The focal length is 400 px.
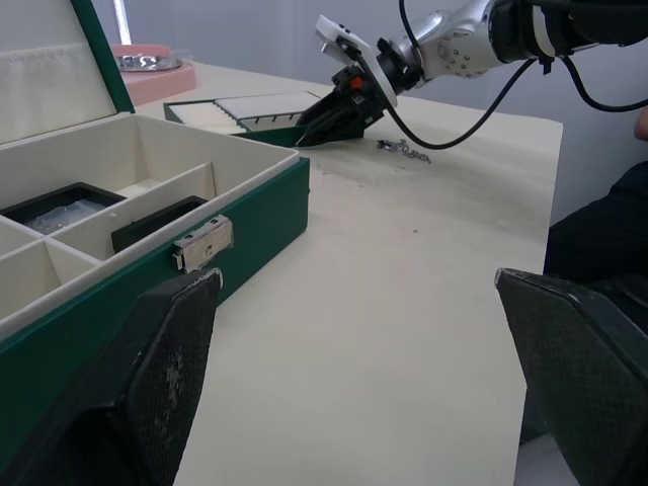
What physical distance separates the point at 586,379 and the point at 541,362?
0.044 ft

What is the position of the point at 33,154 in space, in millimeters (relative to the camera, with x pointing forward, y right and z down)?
(278, -205, -61)

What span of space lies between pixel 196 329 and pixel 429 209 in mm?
305

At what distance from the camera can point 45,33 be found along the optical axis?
0.993ft

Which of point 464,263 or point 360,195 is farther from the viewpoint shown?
point 360,195

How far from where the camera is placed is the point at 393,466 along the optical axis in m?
0.16

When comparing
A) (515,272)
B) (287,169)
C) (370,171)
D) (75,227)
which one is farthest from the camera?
(370,171)

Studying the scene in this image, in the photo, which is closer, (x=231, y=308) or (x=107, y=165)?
(x=231, y=308)

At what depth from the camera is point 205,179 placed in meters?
0.32

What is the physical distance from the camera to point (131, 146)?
34.5cm

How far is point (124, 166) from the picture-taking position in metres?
0.34

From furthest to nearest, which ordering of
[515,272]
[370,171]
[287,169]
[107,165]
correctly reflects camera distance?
[370,171] → [107,165] → [287,169] → [515,272]

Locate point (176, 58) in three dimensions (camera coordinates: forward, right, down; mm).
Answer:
(718, -267, -330)

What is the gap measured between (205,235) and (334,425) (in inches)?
4.22

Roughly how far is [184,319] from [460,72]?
422 mm

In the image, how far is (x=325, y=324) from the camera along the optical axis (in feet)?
0.74

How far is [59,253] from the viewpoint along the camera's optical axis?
21.3 centimetres

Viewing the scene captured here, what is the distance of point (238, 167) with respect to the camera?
312 millimetres

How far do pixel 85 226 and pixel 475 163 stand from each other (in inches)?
15.49

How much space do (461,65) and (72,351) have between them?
0.41 meters

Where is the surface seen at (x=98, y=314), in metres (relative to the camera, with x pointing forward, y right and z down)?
(0.156, -0.089, 0.029)

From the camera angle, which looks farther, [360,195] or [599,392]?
[360,195]

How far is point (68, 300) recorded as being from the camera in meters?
0.15
